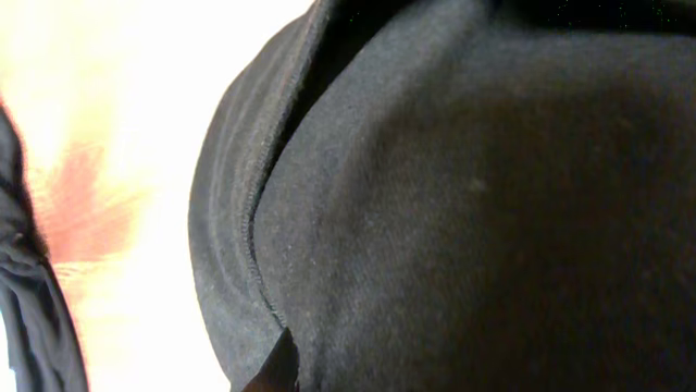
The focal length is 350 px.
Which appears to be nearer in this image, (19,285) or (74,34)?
(74,34)

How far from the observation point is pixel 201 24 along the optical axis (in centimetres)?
32.5

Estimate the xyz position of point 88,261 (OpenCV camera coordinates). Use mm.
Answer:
(-309, 81, 422)

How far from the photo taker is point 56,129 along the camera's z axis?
418mm

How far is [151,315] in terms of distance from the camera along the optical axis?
392 mm

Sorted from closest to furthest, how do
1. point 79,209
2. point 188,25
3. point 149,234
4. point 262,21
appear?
point 262,21
point 188,25
point 149,234
point 79,209

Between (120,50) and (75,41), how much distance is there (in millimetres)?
72

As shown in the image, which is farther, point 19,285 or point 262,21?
point 19,285

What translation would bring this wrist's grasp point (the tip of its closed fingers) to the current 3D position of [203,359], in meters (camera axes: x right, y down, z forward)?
(-0.149, 0.140, 0.276)

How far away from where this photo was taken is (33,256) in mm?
440

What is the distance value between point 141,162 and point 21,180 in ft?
0.73

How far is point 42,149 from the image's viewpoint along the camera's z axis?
0.43 meters

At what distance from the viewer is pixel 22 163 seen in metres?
0.45

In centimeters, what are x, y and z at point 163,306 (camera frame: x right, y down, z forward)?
(-19.8, 12.3, 38.4)

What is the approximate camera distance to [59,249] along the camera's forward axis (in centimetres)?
44.1

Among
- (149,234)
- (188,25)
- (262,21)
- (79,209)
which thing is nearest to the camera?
(262,21)

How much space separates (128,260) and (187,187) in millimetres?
127

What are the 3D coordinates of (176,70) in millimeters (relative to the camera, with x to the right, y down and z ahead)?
(-164, -121, 341)

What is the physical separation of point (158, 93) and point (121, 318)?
266mm

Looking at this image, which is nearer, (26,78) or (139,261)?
(139,261)

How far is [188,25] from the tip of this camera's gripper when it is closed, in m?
0.34

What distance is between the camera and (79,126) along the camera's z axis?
1.319ft

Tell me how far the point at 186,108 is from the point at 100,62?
13.1cm

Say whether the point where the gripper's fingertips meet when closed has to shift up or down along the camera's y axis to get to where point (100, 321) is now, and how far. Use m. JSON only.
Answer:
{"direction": "down", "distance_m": 0.121}

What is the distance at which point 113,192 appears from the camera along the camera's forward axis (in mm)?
393

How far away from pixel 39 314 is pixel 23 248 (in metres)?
0.09
